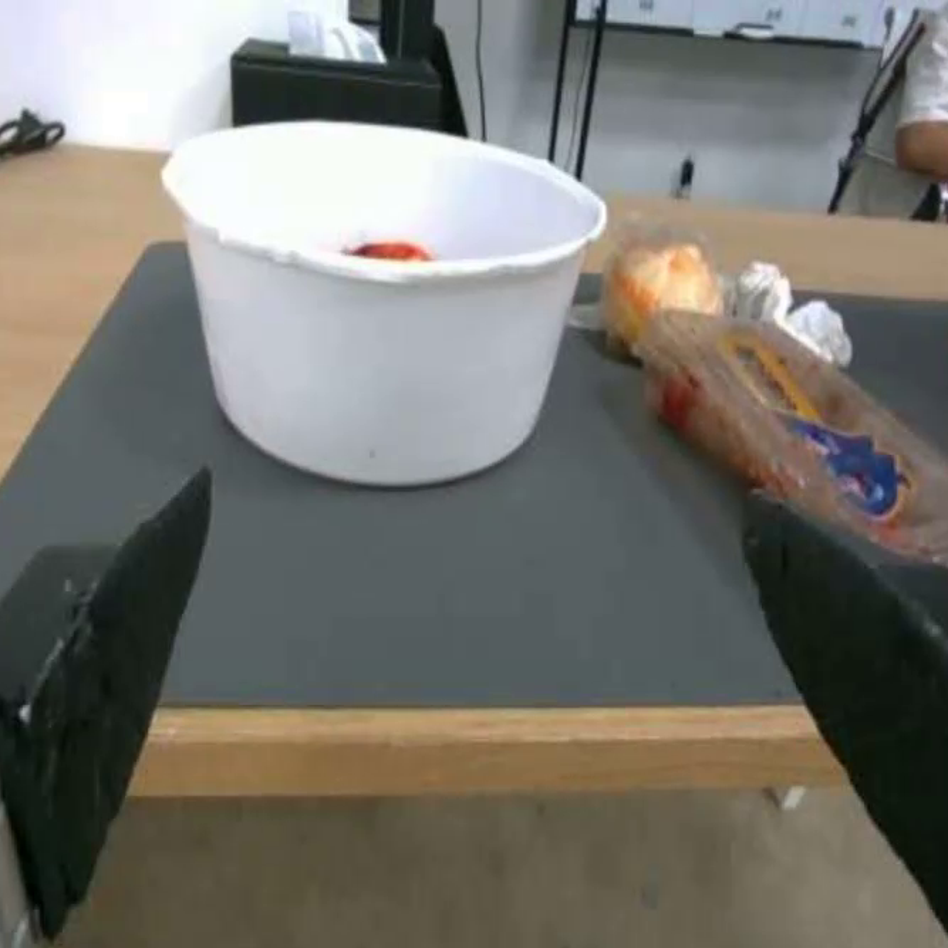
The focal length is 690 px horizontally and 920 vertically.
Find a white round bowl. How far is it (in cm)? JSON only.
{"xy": [371, 371], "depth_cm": 31.7}
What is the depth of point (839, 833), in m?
1.24
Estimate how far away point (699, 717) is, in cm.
27.0
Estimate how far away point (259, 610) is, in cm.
28.9
